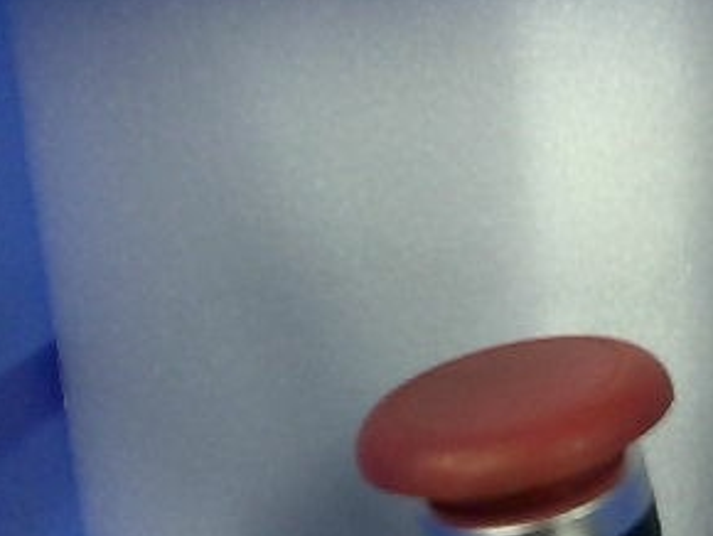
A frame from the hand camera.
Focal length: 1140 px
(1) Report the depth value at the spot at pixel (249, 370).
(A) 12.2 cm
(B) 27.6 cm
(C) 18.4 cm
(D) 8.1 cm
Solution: (C) 18.4 cm
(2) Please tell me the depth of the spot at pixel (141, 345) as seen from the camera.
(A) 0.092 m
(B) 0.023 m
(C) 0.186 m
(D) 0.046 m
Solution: (C) 0.186 m
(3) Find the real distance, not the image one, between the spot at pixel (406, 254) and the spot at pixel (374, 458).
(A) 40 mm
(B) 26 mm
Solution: (A) 40 mm
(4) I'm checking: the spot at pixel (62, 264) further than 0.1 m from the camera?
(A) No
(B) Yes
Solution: (B) Yes
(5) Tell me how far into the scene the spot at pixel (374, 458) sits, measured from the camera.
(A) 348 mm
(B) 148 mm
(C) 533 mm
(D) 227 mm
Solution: (B) 148 mm
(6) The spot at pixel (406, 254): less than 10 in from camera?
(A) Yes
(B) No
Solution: (A) Yes
